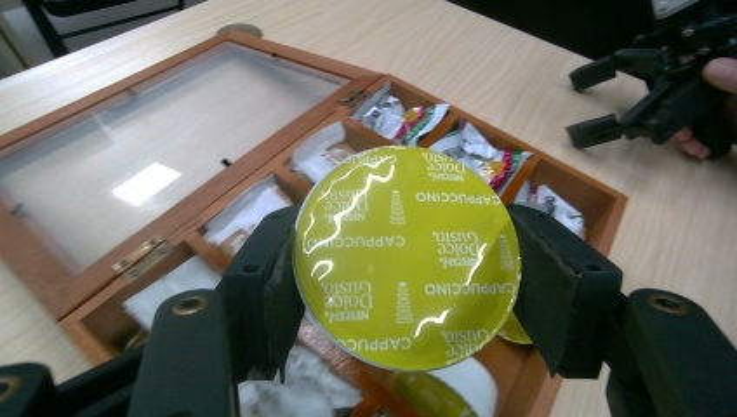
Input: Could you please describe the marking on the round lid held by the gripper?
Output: It has repeated white lettering, including the word "CAPPUCCINO", on a yellow-green background.
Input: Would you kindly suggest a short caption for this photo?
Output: Gripper holding a capsule over a compartmented box
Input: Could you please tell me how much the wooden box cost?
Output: Sorry, the photo can't show that.
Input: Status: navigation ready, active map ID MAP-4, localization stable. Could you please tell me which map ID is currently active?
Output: The active map ID is MAP-4.
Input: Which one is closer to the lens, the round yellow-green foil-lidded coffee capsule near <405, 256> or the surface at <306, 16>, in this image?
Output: The round yellow-green foil-lidded coffee capsule near <405, 256> is closer.
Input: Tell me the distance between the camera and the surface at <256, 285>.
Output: About 7 centimetres from the camera.
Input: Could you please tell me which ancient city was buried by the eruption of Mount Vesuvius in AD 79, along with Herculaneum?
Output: Pompeii was buried by that eruption along with Herculaneum.
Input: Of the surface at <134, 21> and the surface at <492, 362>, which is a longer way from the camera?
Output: I'd go with the surface at <134, 21>.
